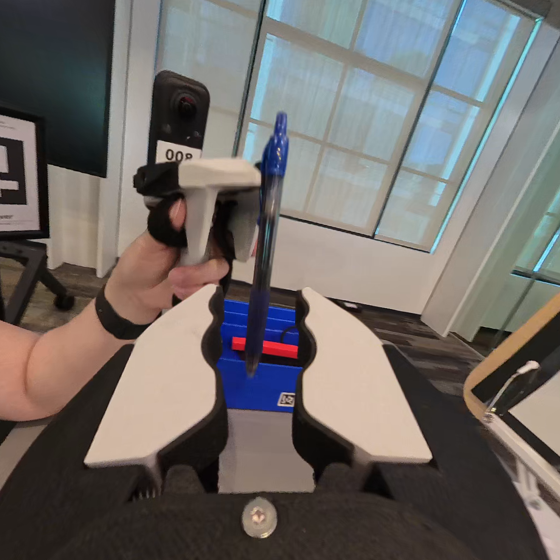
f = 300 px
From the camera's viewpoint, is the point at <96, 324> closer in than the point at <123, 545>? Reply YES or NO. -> NO
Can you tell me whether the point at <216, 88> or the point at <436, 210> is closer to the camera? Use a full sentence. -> Of the point at <216, 88> and the point at <436, 210>, the shallower in depth is the point at <216, 88>.
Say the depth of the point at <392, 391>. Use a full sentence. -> Along the camera's viewing axis, the point at <392, 391> is 7.7 centimeters out.
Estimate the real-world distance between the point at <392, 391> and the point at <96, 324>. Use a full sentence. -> The actual distance between the point at <392, 391> and the point at <96, 324> is close to 32.8 centimeters.
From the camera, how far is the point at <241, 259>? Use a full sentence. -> Looking through the camera, the point at <241, 259> is about 22.5 centimeters away.
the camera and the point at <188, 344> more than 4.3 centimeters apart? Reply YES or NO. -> YES
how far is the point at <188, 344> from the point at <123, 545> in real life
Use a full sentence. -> A straight line from the point at <123, 545> to the point at <188, 344> would be 5.2 centimeters long.
